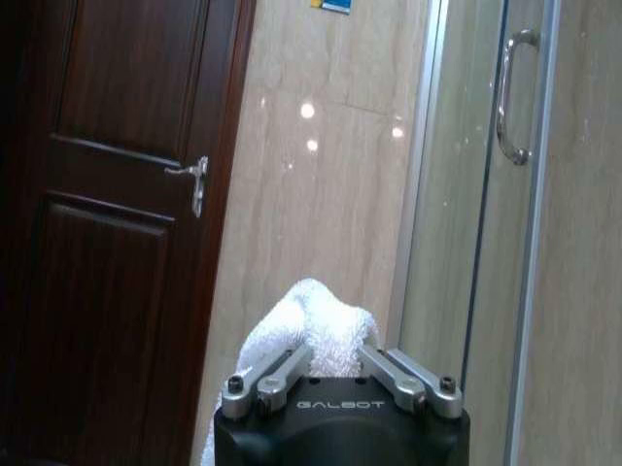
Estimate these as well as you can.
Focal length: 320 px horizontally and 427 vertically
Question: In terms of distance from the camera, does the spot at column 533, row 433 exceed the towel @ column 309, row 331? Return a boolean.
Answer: True

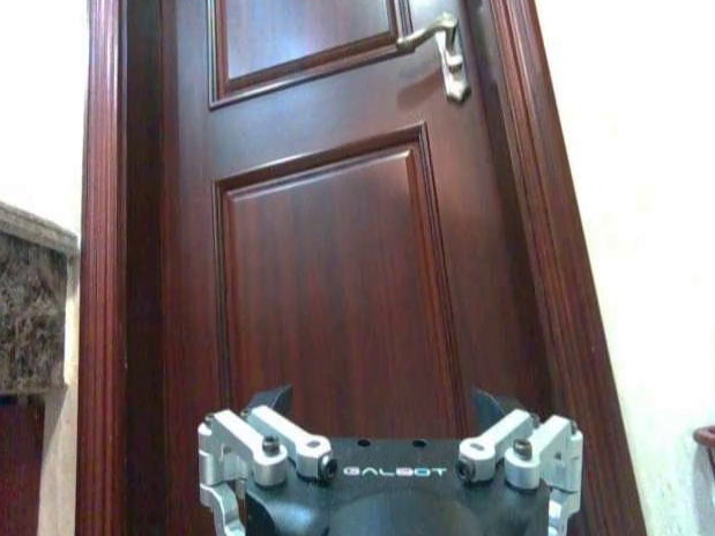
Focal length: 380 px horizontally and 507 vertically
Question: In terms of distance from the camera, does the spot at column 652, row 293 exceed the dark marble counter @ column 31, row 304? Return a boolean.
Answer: False

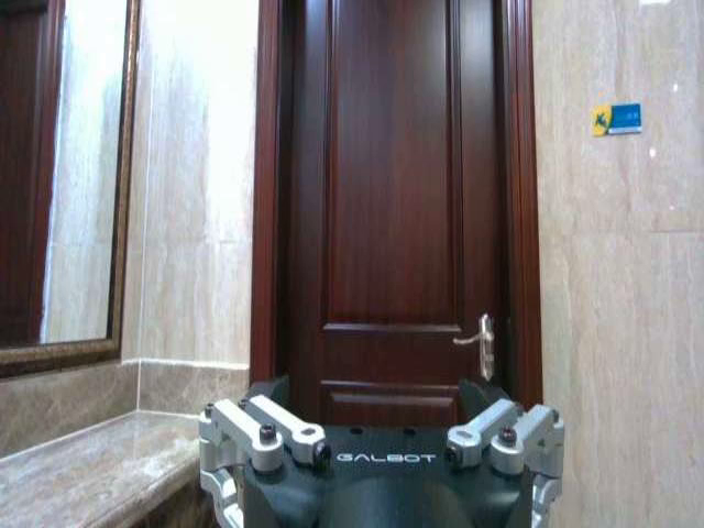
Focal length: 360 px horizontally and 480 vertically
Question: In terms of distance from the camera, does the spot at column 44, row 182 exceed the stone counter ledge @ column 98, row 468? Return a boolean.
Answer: True

